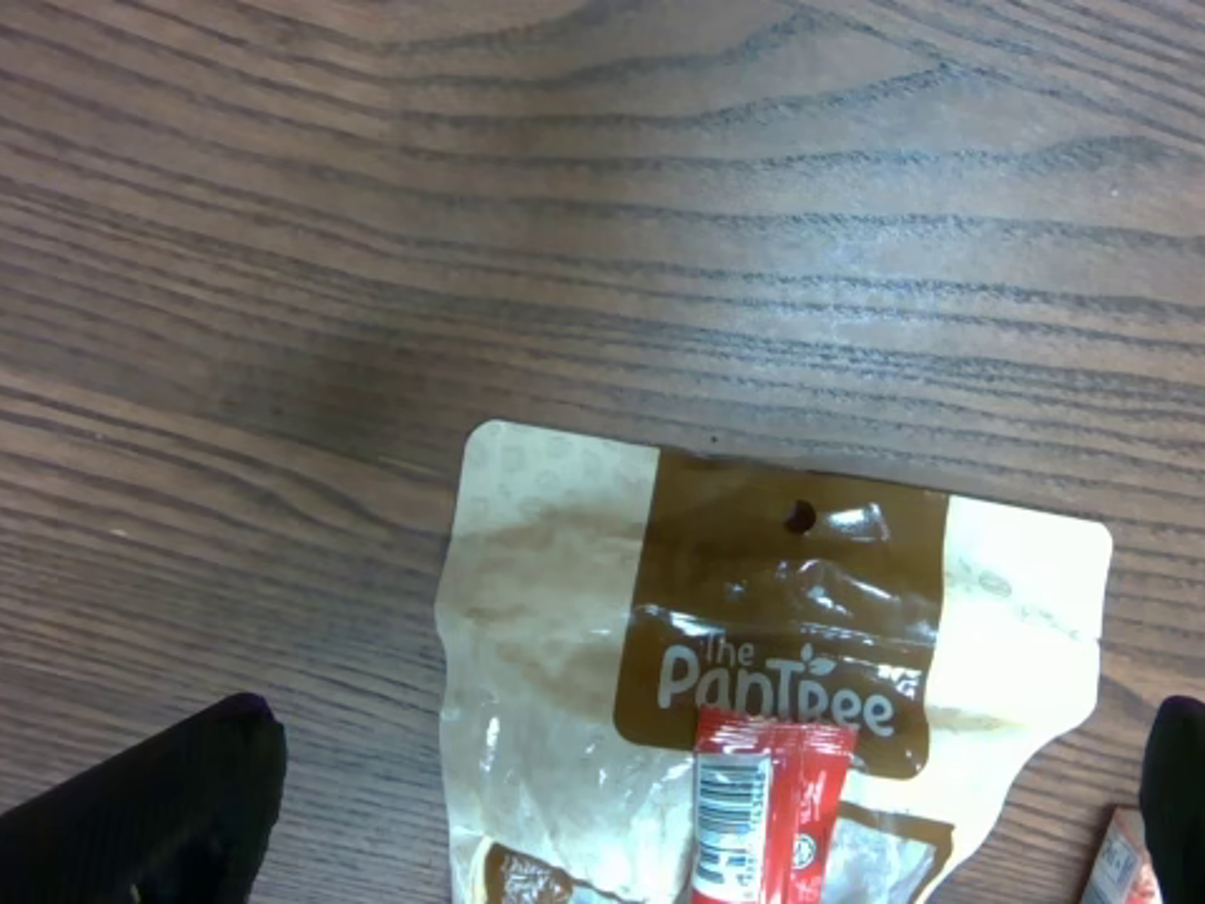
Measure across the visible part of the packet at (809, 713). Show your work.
True size: about 13.8 cm
Edge pixels: (447, 656), (1035, 750)
Apparent size = sqrt((1035 - 447)^2 + (750 - 656)^2) = 595 px
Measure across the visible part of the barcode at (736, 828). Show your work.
True size: about 1.4 cm
Edge pixels: (697, 827), (765, 829)
Apparent size = sqrt((765 - 697)^2 + (829 - 827)^2) = 68 px
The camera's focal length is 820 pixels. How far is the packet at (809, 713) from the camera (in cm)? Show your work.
Depth = focal length * true size / apparent size = 820 * 13.8 / 595 = 19.0 cm
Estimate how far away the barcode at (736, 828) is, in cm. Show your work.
Depth = focal length * true size / apparent size = 820 * 1.4 / 68 = 16.9 cm
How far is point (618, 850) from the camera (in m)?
0.18
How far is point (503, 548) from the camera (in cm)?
18.4
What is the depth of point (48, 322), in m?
0.18
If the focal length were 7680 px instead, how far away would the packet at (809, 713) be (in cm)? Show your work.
Depth = focal length * true size / apparent size = 7680 * 13.8 / 595 = 178.1 cm
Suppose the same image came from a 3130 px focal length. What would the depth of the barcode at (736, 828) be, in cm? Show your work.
Depth = focal length * true size / apparent size = 3130 * 1.4 / 68 = 64.4 cm
